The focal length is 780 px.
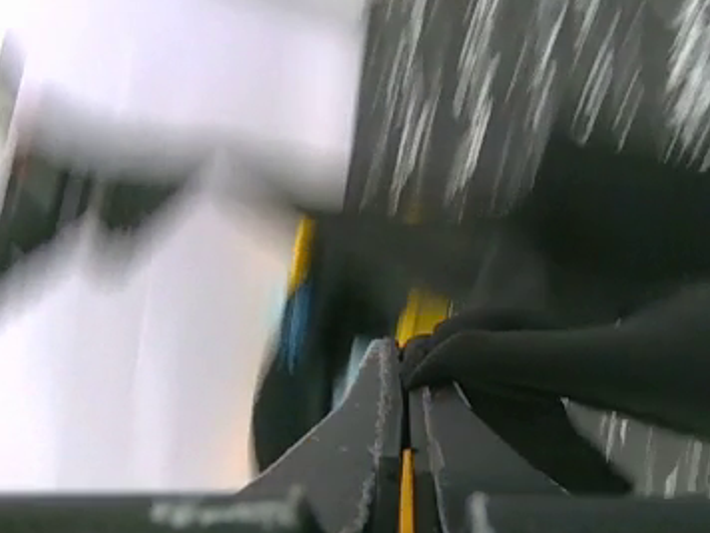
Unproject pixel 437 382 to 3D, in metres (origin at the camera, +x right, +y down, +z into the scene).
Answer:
(0.013, 0.018, 0.122)

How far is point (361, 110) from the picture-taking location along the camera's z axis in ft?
3.299

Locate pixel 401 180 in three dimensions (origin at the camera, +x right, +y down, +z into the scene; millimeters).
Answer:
(55, -99, 902)

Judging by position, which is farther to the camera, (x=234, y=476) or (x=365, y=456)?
(x=234, y=476)

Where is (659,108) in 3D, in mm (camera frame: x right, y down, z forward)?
(245, -127, 609)

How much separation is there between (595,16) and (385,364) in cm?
63.8

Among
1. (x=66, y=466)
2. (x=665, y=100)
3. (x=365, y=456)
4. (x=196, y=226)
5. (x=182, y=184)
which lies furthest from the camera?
(x=196, y=226)

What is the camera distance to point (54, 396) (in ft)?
2.824

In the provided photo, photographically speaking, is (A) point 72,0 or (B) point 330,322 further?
(A) point 72,0

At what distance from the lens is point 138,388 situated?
0.907 m

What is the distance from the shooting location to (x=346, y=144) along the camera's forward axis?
3.393 ft

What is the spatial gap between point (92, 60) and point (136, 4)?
0.294 feet

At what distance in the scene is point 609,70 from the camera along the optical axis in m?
0.660

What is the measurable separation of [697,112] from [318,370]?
0.398 metres

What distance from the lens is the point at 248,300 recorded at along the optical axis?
0.980 metres

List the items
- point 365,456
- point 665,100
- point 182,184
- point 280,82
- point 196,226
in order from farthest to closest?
1. point 280,82
2. point 196,226
3. point 665,100
4. point 182,184
5. point 365,456

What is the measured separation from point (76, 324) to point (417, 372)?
0.813 metres

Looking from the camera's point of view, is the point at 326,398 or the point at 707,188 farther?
the point at 326,398

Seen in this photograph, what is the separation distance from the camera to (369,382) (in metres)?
0.122

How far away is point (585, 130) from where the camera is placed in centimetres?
67.2

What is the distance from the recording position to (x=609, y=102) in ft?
2.146

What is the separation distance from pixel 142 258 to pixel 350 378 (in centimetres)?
32.3

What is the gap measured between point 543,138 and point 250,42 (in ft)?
1.494
